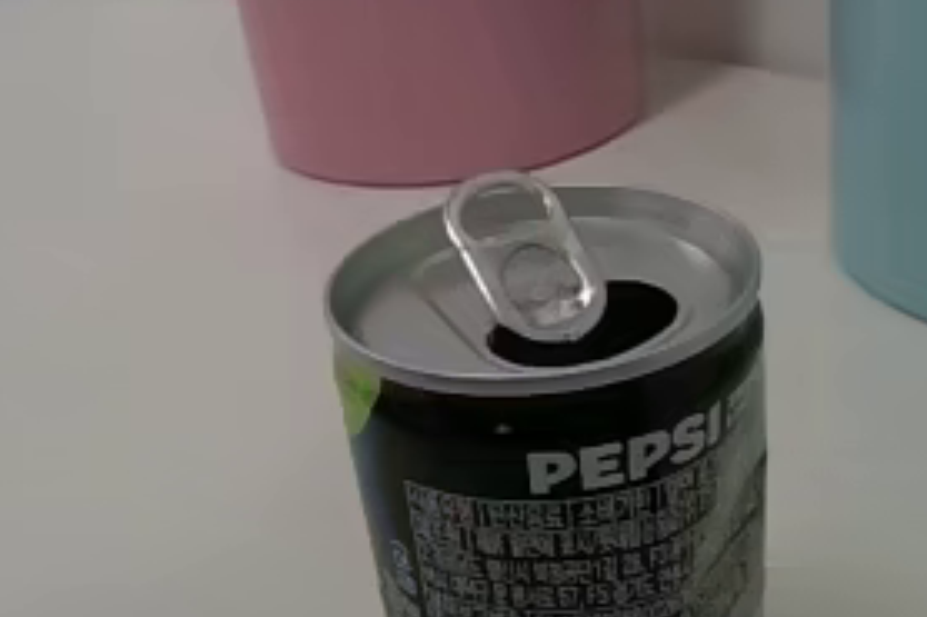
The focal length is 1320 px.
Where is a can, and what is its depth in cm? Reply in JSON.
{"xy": [561, 601], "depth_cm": 15.1}
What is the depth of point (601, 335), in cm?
15.2
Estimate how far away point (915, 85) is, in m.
0.316
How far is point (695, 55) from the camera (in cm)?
56.0
